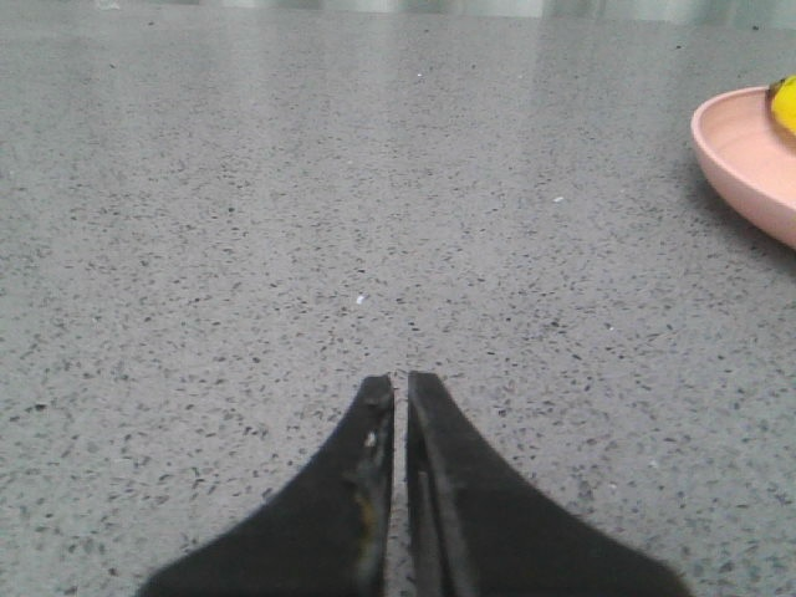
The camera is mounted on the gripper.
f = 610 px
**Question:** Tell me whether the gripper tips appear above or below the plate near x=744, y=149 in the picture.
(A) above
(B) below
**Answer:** (B)

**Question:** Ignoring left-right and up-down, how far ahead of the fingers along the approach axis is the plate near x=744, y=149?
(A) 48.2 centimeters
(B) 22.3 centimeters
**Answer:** (B)

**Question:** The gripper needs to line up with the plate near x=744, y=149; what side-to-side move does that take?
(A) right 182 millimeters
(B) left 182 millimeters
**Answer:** (A)

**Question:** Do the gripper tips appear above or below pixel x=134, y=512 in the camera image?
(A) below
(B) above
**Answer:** (B)

